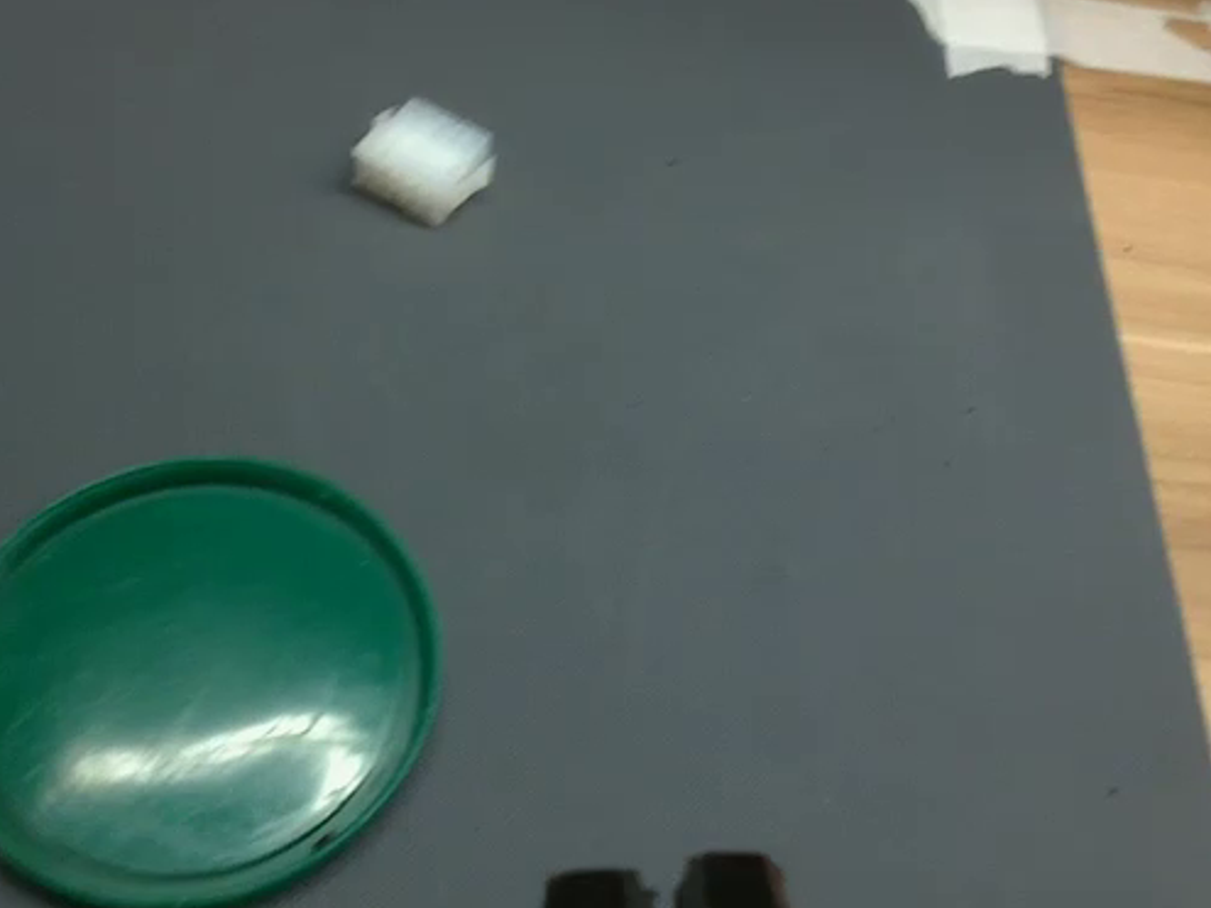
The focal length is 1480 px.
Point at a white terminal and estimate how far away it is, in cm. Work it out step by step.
Pixel: (422, 157)
Edge pixels: (367, 132), (481, 189)
Size in pixels = √((481 − 367)² + (189 − 132)²) = 127 px
Real size ≈ 3.0 cm
Distance from the camera = focal length × real size ÷ size in pixels = 1480 × 3.0 ÷ 127 = 35.0 cm
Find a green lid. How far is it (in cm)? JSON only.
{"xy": [189, 681], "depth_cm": 27.0}
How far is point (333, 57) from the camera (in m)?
0.385
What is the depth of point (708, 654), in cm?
29.3
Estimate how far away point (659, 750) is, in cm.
27.9
